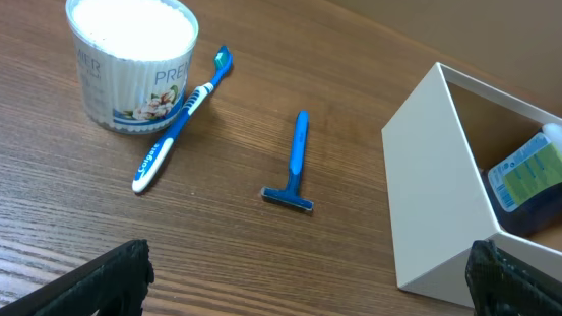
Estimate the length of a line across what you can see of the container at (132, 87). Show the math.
Real size ≈ 7.5 cm
Edge pixels: (77, 66), (193, 44)
Apparent size = √((193 − 77)² + (66 − 44)²) = 118 px
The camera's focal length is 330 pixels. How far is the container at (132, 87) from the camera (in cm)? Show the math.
Distance from the camera = focal length × real size / apparent size = 330 × 7.5 / 118 = 21.0 cm
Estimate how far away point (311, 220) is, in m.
0.270
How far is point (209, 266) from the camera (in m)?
0.216
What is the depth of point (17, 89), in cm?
24.2
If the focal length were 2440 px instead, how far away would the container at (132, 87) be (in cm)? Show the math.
Distance from the camera = focal length × real size / apparent size = 2440 × 7.5 / 118 = 155.1 cm
